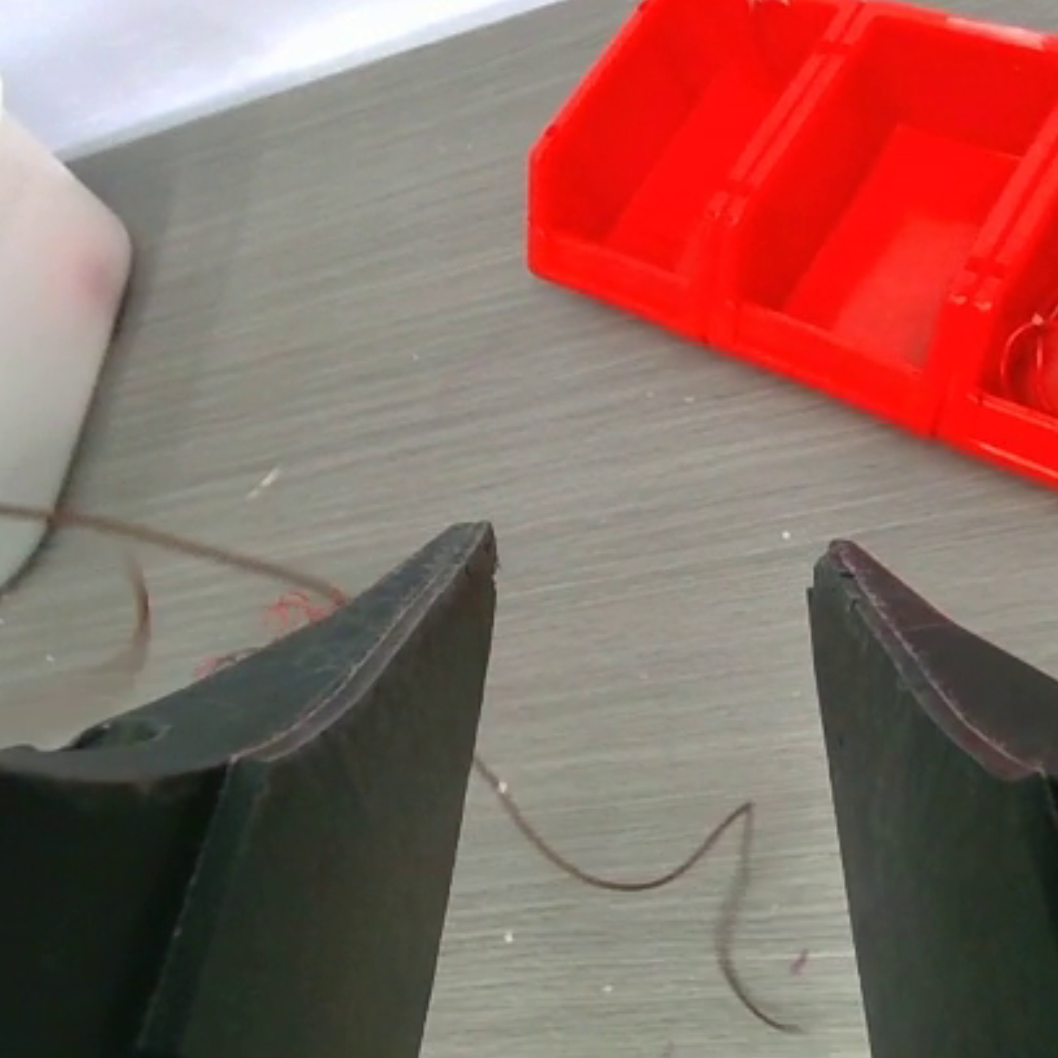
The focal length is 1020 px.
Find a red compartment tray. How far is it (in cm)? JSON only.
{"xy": [937, 217], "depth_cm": 51.3}
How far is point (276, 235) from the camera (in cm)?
67.5
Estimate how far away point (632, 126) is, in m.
0.56
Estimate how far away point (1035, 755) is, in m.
0.07
